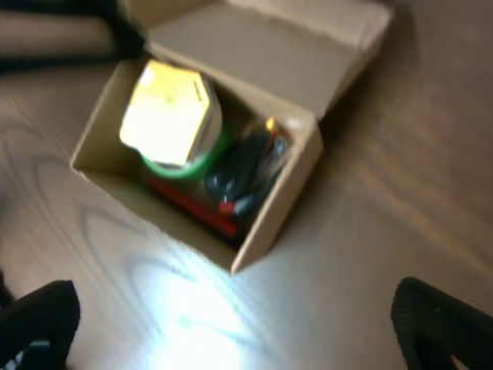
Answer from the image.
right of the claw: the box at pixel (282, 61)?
yes
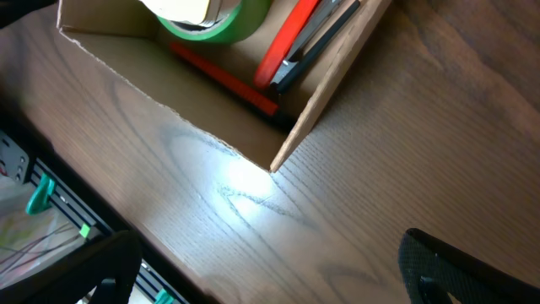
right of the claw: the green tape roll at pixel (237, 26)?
no
